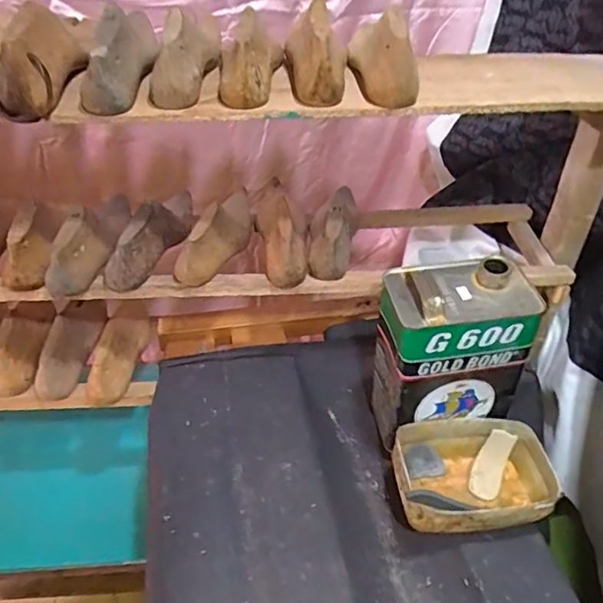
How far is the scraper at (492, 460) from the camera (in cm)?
70.9
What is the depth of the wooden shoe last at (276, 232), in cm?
76.2
